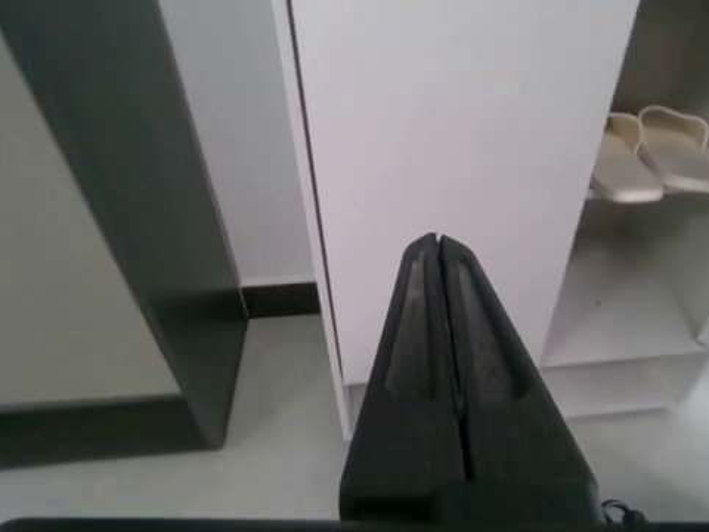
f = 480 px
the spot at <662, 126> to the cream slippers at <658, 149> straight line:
40 mm
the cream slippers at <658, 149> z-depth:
501 mm
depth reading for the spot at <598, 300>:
613 mm
